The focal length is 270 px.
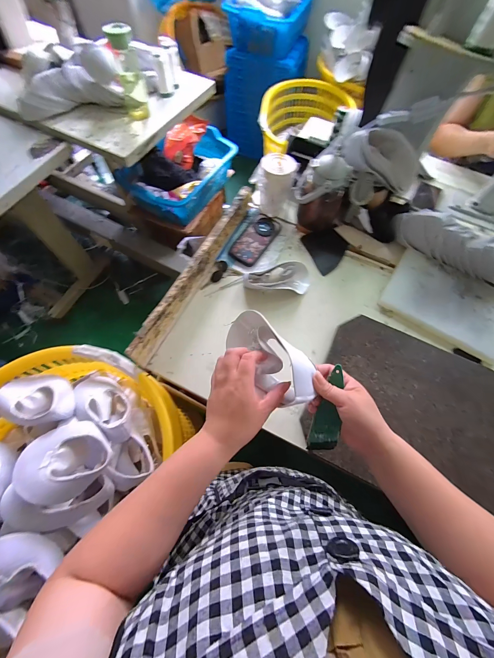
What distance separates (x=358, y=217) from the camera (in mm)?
739

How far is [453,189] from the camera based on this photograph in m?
0.822

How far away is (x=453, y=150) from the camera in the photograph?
83.7 centimetres

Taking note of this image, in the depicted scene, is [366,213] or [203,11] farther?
[203,11]

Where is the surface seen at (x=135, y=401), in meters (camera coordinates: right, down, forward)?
(-0.285, 0.185, 0.677)

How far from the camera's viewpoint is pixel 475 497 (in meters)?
0.489

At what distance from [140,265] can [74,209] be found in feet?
1.381

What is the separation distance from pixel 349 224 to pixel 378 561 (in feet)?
2.527

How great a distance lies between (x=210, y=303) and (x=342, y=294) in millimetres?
339

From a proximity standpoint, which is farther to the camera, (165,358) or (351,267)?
(351,267)

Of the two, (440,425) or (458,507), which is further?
(440,425)

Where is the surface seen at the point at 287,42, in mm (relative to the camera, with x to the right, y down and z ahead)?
(205, -1462, 1353)

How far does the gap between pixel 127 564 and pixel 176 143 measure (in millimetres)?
1491

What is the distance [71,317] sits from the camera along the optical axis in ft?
4.899

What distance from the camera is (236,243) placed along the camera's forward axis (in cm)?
72.3

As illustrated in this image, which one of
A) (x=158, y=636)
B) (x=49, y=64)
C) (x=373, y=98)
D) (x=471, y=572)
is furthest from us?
(x=49, y=64)

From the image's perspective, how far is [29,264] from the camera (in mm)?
1491

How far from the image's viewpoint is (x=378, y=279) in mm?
711

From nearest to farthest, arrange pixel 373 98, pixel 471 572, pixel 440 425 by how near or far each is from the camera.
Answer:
pixel 471 572 < pixel 440 425 < pixel 373 98

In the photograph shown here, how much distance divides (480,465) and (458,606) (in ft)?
1.507

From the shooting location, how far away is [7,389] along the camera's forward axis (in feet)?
1.775

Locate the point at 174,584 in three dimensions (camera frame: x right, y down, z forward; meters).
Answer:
(-0.055, 0.195, 0.202)

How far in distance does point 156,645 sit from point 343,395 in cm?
28.1
